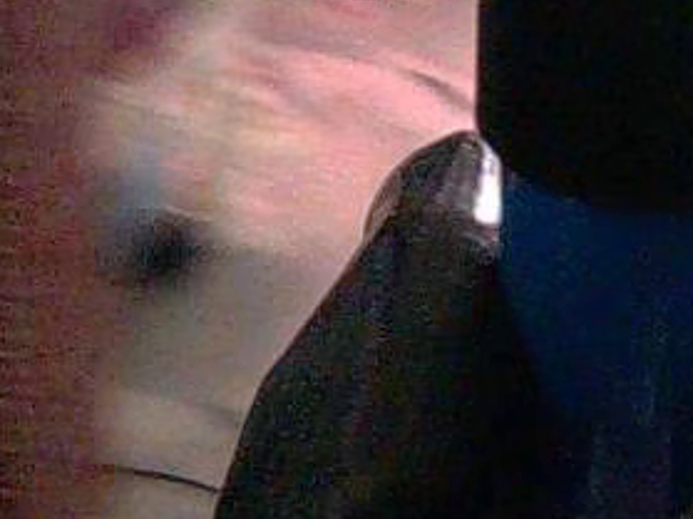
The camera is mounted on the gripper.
Operator: Taking 4 centimetres as the threshold, is pixel x=445, y=271 beyond it from the camera?
Robot: yes
Operator: When you look at this photo, can you tell me which of the two, pixel x=589, y=306 or pixel x=26, y=393, is positioned farther away from the camera that took it?
Robot: pixel x=26, y=393
Operator: Can you tell how far the broom handle at pixel x=624, y=353 is from the camera?
Robot: about 6.4 centimetres
Operator: camera to pixel x=45, y=465 distance pls
Robot: about 97.4 centimetres
Operator: What's the range from the camera to pixel x=45, y=343?
Robot: about 92.0 centimetres
Operator: What's the z-distance of pixel x=671, y=443 from the camera?
Robot: about 6.9 centimetres
